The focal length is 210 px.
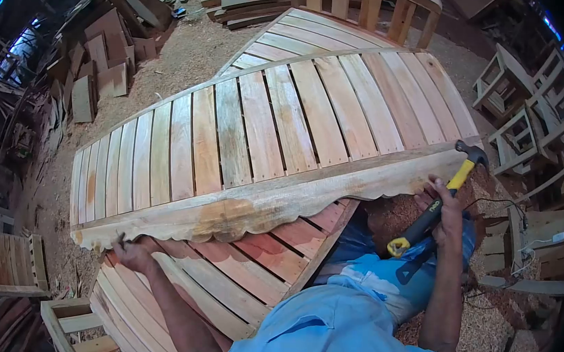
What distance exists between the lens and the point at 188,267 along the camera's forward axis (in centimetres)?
49.8

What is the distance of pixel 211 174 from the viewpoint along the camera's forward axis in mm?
508

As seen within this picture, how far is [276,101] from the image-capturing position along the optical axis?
53.7cm

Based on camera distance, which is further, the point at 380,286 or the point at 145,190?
the point at 145,190

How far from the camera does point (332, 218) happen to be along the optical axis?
1.634 ft

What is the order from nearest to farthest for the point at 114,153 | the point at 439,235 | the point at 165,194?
1. the point at 439,235
2. the point at 165,194
3. the point at 114,153

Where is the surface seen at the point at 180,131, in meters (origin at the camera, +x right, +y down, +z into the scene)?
(-0.294, -0.133, 0.558)

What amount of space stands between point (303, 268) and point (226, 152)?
0.35 m

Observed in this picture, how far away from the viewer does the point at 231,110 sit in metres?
0.55

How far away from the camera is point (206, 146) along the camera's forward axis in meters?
0.53

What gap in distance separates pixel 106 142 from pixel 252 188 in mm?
641

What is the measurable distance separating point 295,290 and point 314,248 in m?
0.11

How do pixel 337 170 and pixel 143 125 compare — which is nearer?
pixel 337 170

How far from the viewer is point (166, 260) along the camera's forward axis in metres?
0.51

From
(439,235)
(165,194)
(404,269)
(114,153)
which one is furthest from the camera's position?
(114,153)

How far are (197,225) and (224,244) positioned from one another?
0.08m

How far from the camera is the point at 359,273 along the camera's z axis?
483mm

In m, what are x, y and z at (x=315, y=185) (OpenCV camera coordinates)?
(0.074, 0.020, 0.470)

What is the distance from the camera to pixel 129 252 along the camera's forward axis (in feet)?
1.28

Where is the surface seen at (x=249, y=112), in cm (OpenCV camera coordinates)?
(-8.4, -16.9, 53.8)

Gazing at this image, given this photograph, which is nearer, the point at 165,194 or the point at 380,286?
the point at 380,286

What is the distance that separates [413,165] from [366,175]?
0.14 meters

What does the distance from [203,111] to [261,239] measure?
1.280 ft
